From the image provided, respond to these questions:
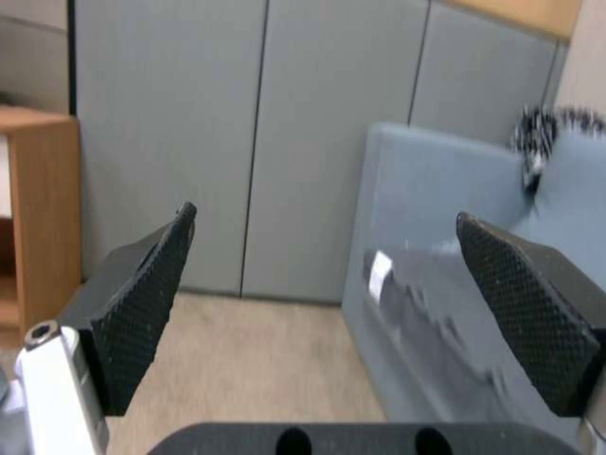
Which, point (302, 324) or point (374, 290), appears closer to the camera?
point (374, 290)

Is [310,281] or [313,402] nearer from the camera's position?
[313,402]

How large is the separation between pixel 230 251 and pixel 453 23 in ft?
3.407

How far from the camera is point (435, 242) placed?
104.5cm

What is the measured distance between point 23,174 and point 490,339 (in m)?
1.043

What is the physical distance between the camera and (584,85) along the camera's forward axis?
3.737 ft

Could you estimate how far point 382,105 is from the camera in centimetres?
112.8

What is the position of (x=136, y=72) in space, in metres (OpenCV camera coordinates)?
(-0.540, -0.368, 0.977)

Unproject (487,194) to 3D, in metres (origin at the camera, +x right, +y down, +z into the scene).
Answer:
(0.634, -0.081, 1.060)

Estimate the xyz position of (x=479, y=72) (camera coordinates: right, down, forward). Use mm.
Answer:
(676, -445, 1178)

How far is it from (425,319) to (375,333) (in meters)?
0.314

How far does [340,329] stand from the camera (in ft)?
3.740

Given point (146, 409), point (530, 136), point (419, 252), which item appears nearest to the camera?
point (146, 409)

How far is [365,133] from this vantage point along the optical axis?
113.5 centimetres

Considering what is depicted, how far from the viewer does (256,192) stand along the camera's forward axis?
44.14 inches

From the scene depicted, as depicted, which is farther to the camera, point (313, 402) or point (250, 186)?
point (250, 186)

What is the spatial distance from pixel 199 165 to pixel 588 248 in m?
1.122

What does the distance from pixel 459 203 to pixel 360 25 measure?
573mm

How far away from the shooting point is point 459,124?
1.204 metres

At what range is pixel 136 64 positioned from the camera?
973 mm

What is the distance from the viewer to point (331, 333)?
1.105m

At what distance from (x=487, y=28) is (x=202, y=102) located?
1.066 meters

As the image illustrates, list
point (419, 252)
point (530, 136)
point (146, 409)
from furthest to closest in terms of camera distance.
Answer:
point (530, 136) → point (419, 252) → point (146, 409)
